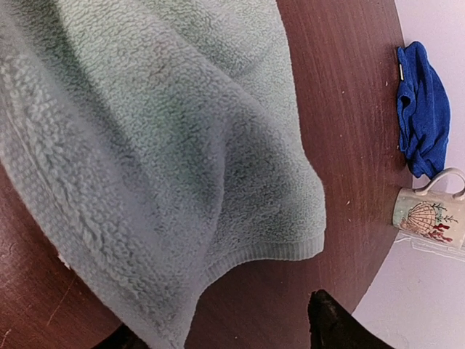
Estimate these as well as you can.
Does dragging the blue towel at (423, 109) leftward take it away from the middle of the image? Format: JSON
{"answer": "no"}
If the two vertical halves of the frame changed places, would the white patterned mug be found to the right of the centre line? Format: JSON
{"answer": "no"}
